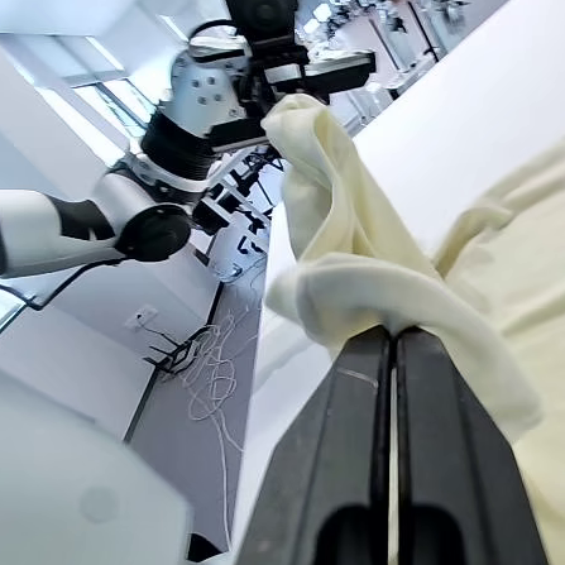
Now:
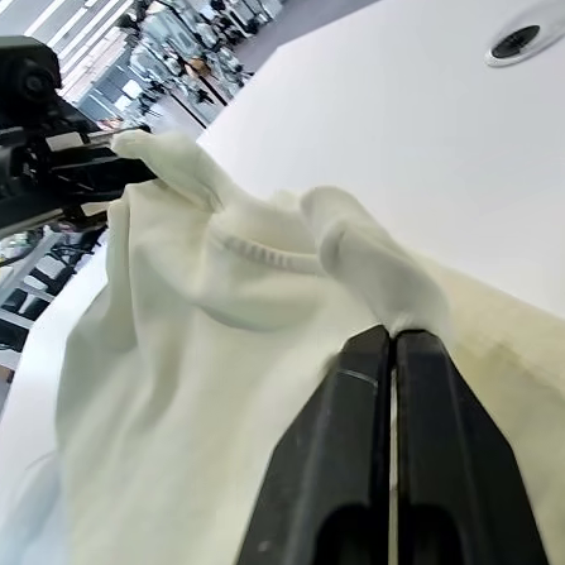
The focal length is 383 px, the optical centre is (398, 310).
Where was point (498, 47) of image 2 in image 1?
out of view
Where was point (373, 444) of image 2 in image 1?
on the gripper
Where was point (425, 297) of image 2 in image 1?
moved
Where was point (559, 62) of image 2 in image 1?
out of view
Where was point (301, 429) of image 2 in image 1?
on the gripper
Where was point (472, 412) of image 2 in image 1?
on the gripper
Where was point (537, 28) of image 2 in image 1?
out of view
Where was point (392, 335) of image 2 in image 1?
on the gripper
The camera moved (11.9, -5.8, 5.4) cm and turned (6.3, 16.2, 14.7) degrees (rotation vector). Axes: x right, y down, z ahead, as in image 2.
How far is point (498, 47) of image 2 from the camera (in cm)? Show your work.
Same point in image 1: out of view, so can't triangulate
Depth by eye: about 24.2 cm
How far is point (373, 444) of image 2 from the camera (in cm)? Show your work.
Same point in image 1: it moves with the camera, so can't triangulate
Depth by eye: about 6.0 cm
